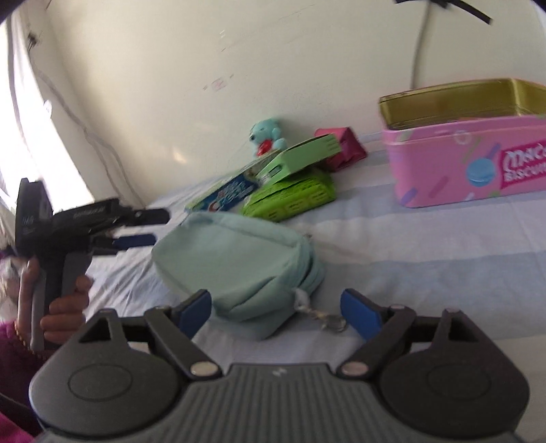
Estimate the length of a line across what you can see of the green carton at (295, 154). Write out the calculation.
Real size ~ 2.8 cm
Edges: (291, 146), (302, 169)
Apparent size = sqrt((302 - 291)**2 + (169 - 146)**2) = 25 px
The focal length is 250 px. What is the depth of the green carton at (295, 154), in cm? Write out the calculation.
Depth = focal length * real size / apparent size = 250 * 2.8 / 25 = 28.0 cm
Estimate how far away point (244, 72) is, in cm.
45.6
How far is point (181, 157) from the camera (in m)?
0.661
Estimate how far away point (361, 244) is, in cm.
19.9
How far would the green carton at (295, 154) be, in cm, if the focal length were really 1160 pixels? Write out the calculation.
Depth = focal length * real size / apparent size = 1160 * 2.8 / 25 = 129.9 cm
